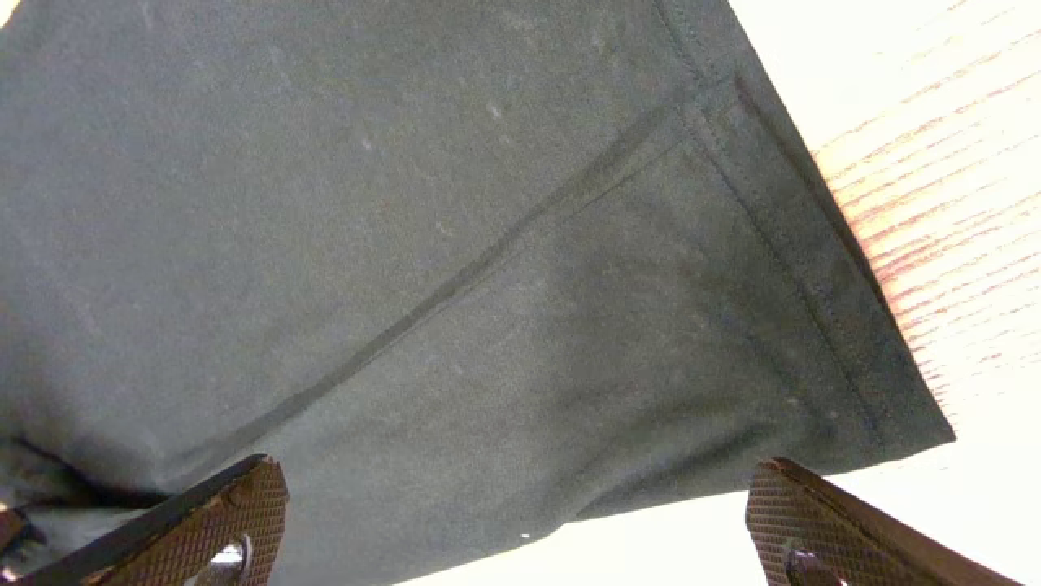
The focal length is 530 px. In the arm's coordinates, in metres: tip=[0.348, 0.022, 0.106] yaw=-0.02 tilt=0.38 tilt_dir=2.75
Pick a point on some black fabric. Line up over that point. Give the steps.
Black fabric: pixel (428, 246)
Where the gripper would land: (623, 301)
Gap right in the picture ≈ -0.082 m
Gap up in the picture ≈ 0.014 m
Picture right, in the arm's axes = (cos(yaw), sin(yaw)) = (cos(-0.02), sin(-0.02)) = (1.000, -0.020)
Picture up, in the arm's axes = (-sin(yaw), cos(yaw)) = (0.020, 1.000)
Move = gap right × picture right + gap up × picture up = -0.082 × (1.000, -0.020) + 0.014 × (0.020, 1.000) = (-0.082, 0.016) m
Target = tip + move = (0.348, 0.022) + (-0.082, 0.016) = (0.266, 0.038) m
Length of the move = √((-0.082)² + 0.016²) = 0.084 m
Lined up to begin with (within 0.02 m)? 0.084 ≥ 0.02, so no
